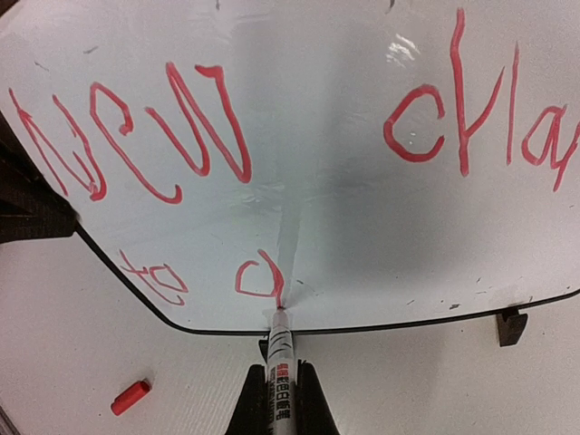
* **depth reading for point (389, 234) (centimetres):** 11.5
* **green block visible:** no
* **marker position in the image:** (279, 358)
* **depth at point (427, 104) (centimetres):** 7.6
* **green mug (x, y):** not in the image
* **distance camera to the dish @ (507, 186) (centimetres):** dish not found
